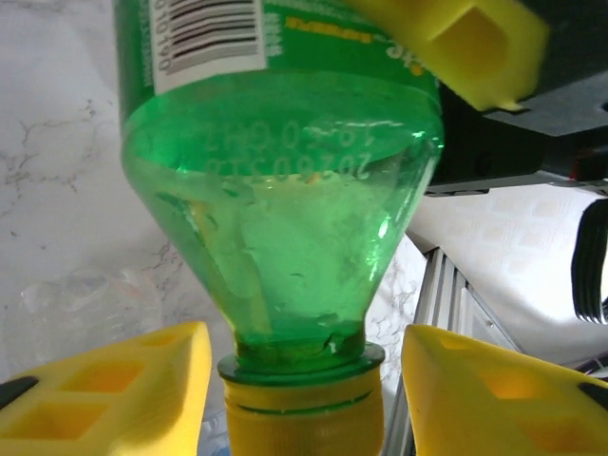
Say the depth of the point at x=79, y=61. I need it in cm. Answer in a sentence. Measured from the camera, the point at x=79, y=61 is 28.3 cm away.
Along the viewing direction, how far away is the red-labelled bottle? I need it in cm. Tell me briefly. There isn't a red-labelled bottle in this view.
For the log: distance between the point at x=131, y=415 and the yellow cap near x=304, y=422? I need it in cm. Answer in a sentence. The segment joining the point at x=131, y=415 and the yellow cap near x=304, y=422 has a length of 3.3 cm.
